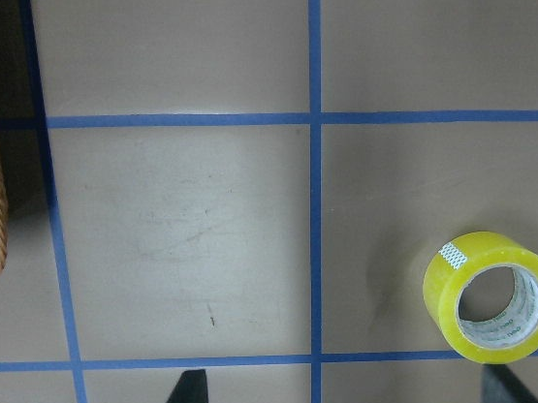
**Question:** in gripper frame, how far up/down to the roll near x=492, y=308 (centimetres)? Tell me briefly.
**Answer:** Shift 6.4 cm down.

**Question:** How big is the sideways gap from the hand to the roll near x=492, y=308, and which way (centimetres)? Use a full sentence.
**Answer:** The arm's lateral step to align the jaws with the roll near x=492, y=308 is 17.5 cm to the right.

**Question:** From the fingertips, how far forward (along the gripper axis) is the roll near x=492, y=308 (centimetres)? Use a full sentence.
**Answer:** Ignoring sideways offset, the roll near x=492, y=308 is ahead of the fingertips along the tool axis by 28.3 cm.

